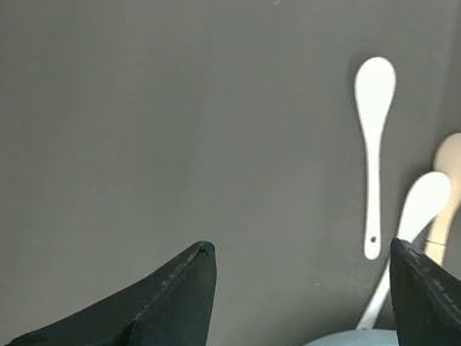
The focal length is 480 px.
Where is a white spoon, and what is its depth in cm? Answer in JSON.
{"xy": [376, 77], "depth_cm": 30.0}
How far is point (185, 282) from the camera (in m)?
0.110
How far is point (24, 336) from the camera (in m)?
0.077
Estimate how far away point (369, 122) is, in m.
0.306
